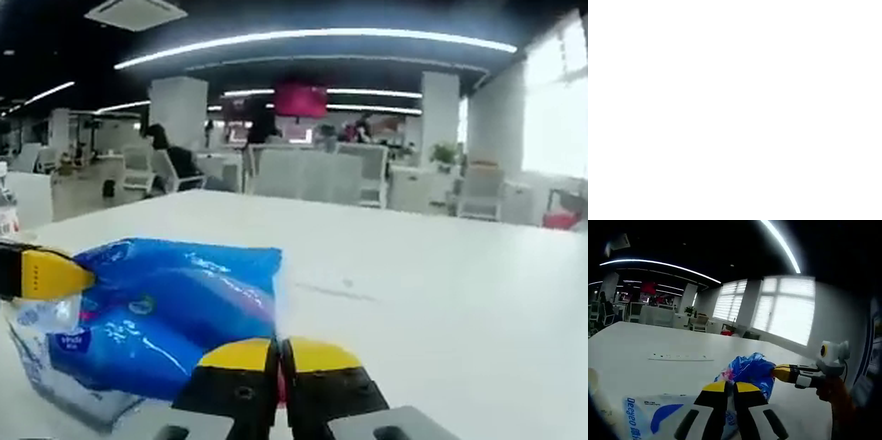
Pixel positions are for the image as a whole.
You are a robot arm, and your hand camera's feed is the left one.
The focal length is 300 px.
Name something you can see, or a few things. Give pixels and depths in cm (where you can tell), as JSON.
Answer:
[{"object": "table", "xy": [531, 326]}, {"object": "blue bag", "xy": [170, 313], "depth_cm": 12.8}]

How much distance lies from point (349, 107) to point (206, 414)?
511.6cm

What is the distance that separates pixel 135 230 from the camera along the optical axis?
0.601 meters

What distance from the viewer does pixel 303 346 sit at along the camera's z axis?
0.101 meters

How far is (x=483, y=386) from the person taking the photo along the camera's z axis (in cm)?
20.8

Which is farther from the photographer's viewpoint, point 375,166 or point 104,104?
point 104,104

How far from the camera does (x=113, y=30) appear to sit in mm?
2754

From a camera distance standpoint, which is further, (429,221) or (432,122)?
(432,122)

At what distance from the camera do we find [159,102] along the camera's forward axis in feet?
13.499

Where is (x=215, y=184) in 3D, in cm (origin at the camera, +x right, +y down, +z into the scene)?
(-89.8, -40.0, 330.7)

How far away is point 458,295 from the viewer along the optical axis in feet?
1.287

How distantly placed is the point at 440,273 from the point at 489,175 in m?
2.640

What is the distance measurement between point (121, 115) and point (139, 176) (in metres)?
2.358

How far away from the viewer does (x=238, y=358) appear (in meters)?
0.091

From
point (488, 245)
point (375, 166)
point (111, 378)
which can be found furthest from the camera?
point (375, 166)

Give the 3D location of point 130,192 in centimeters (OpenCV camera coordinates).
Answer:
(-184.2, -30.7, 302.9)

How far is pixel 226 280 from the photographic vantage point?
0.438ft

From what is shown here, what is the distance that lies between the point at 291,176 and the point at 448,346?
1111 millimetres
